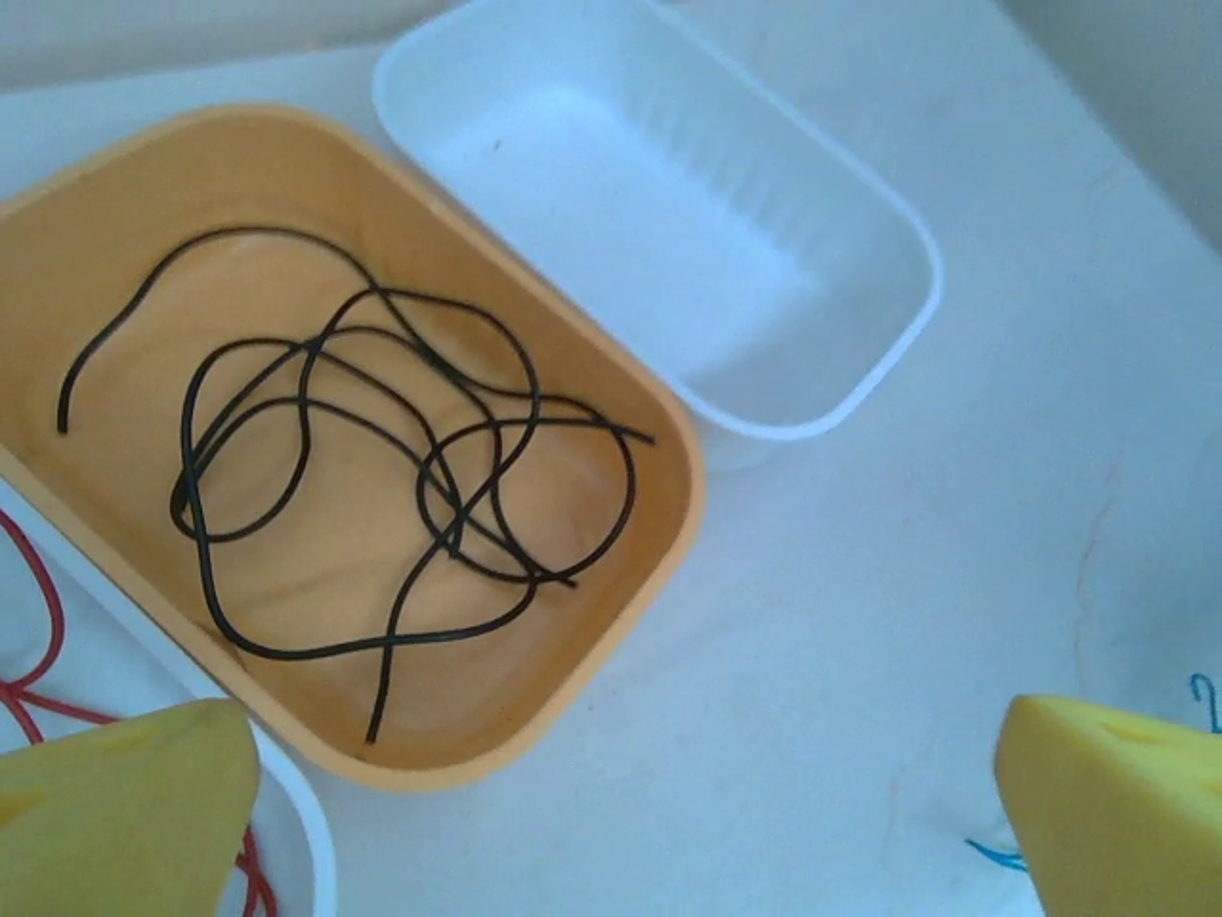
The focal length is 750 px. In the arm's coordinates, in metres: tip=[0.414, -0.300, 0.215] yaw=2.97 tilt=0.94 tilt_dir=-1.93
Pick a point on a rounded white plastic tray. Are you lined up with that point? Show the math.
Rounded white plastic tray: pixel (121, 667)
Spot straight below the gripper: (488, 801)
Gap right in the picture ~ -0.125 m
Gap up in the picture ~ 0.039 m
Picture right, in the arm's axes = (cos(yaw), sin(yaw)) = (cos(2.97), sin(2.97)) = (-0.985, 0.171)
Picture up, in the arm's axes = (-sin(yaw), cos(yaw)) = (-0.171, -0.985)
Move = gap right * picture right + gap up * picture up = -0.125 * (-0.985, 0.171) + 0.039 * (-0.171, -0.985) = (0.116, -0.060) m
Goal = tip + move = (0.414, -0.300) + (0.116, -0.060) = (0.530, -0.360) m
Distance to move = sqrt(0.116**2 + (-0.060)**2) = 0.131 m
Lined up (within 0.02 m)? 0.131 >= 0.02, so no
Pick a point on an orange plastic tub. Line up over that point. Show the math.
Orange plastic tub: pixel (86, 234)
Spot straight below the gripper: (488, 801)
Gap right in the picture ~ -0.159 m
Gap up in the picture ~ 0.182 m
Picture right, in the arm's axes = (cos(yaw), sin(yaw)) = (cos(2.97), sin(2.97)) = (-0.985, 0.171)
Picture up, in the arm's axes = (-sin(yaw), cos(yaw)) = (-0.171, -0.985)
Move = gap right * picture right + gap up * picture up = -0.159 * (-0.985, 0.171) + 0.182 * (-0.171, -0.985) = (0.125, -0.206) m
Goal = tip + move = (0.414, -0.300) + (0.125, -0.206) = (0.539, -0.506) m
Distance to move = sqrt(0.125**2 + (-0.206)**2) = 0.241 m
Lined up before moving (within 0.02 m)? 0.241 >= 0.02, so no
